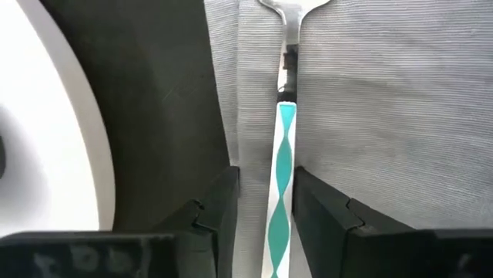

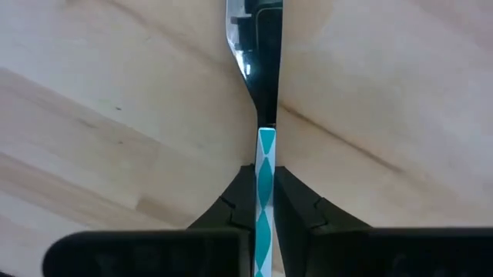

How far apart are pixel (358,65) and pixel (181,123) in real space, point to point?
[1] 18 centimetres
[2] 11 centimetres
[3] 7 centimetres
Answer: [3] 7 centimetres
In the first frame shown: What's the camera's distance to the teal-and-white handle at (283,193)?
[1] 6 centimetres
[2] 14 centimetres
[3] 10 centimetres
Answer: [3] 10 centimetres
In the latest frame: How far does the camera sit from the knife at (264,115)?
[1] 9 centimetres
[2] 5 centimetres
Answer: [1] 9 centimetres
